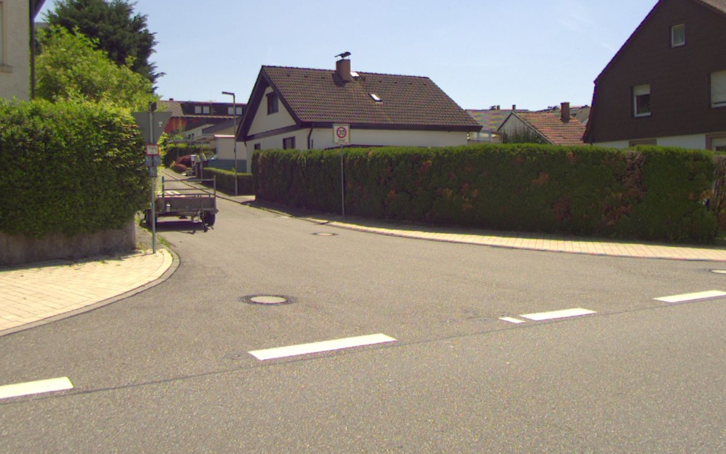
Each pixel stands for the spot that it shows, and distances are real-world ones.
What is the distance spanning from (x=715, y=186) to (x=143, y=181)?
46.1ft

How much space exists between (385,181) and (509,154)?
12.2 ft

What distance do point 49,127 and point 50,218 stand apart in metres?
1.46

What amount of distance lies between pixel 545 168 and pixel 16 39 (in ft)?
44.4

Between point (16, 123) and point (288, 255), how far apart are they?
5280 mm

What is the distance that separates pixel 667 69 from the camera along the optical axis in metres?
28.2

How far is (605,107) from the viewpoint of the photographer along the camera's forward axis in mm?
31087

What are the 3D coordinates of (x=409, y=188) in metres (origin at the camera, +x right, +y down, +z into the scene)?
(1.35, -1.12, 18.40)

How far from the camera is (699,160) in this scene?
16465mm

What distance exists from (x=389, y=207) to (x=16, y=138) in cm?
1191

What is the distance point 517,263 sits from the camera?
11572 millimetres

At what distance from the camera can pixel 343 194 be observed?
2106cm

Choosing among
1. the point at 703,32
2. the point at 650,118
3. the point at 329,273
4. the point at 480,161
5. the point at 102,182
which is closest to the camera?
the point at 329,273

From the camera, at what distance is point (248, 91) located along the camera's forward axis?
123 feet

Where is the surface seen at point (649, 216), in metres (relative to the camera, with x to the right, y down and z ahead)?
(7.23, -0.32, 16.77)

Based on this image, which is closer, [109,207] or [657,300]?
[657,300]

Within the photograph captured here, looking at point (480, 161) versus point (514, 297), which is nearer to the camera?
point (514, 297)

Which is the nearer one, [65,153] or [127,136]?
[65,153]

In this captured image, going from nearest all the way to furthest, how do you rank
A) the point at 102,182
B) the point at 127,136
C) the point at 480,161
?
the point at 102,182, the point at 127,136, the point at 480,161

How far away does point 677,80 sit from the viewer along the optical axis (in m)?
28.0

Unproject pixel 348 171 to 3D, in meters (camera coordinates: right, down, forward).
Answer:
(-0.53, -1.82, 20.62)

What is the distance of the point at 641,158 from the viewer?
16.8 m

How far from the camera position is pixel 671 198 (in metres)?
16.6
